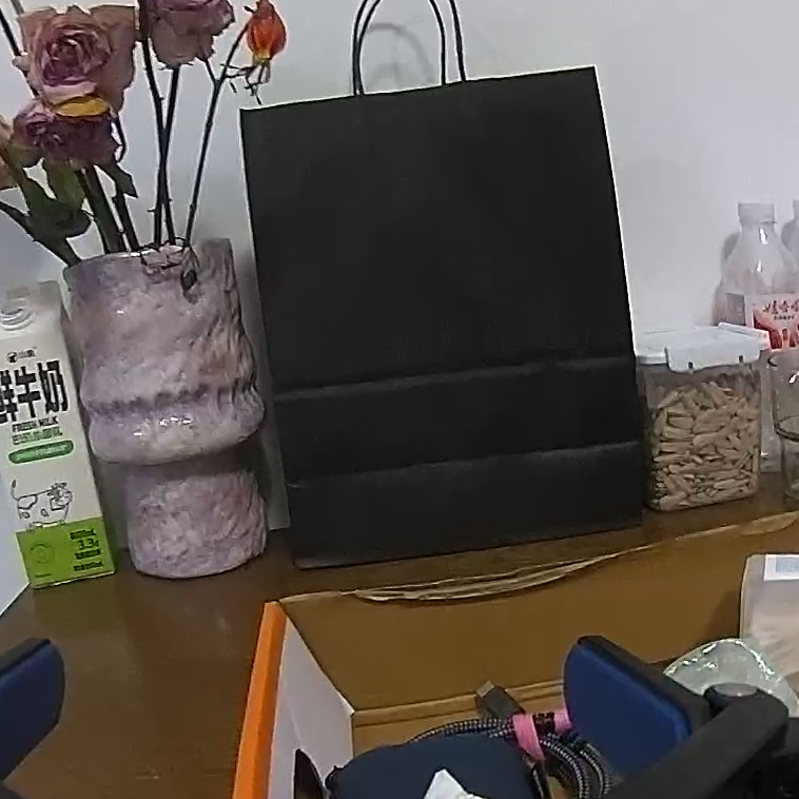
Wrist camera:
The milk carton at (19,350) would fall on which page of a book spread, left or right, if the image is printed as-is?
A) left
B) right
=> A) left
If you guide a person sharing the camera's view toward the milk carton at (19,350) by clock directions, with 12 straight ahead, is it closer to 9 o'clock or 3 o'clock?
A) 3 o'clock
B) 9 o'clock
=> B) 9 o'clock
